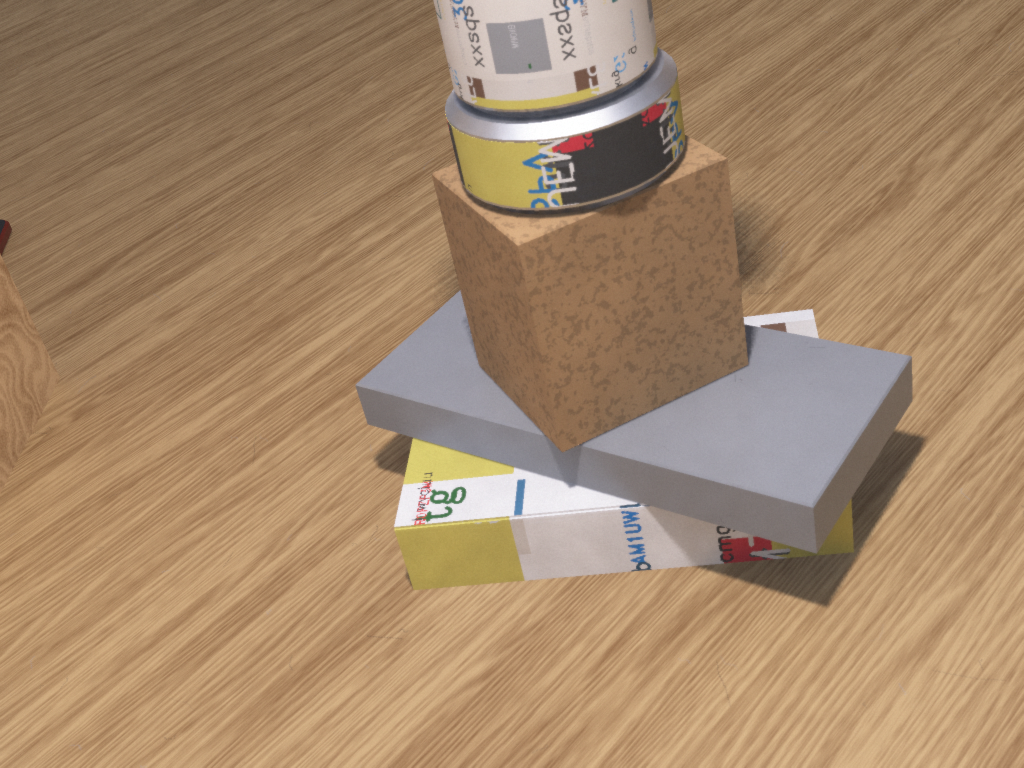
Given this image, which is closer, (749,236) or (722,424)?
(722,424)

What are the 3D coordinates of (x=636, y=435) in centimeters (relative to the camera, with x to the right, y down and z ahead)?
(4.8, 2.0, 49.5)

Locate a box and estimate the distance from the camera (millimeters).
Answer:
(686,451), 482 millimeters

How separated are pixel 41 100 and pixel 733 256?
0.832 m

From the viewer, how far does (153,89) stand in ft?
3.587

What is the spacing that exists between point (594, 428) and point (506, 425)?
0.132 ft

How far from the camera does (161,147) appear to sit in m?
0.984

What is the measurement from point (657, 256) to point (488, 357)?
0.316 ft

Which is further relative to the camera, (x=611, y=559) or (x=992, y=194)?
(x=992, y=194)

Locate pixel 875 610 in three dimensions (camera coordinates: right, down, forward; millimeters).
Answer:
(135, 84, 479)

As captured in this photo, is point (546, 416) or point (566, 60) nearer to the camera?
point (566, 60)

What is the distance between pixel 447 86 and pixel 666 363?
1.756 ft

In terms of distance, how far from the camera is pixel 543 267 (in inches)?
17.74

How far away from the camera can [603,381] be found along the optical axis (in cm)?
48.7

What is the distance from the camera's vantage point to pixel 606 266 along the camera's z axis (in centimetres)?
46.3

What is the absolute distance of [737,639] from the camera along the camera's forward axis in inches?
18.89

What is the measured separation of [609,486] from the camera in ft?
1.649

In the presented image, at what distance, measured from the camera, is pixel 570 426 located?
1.608 feet
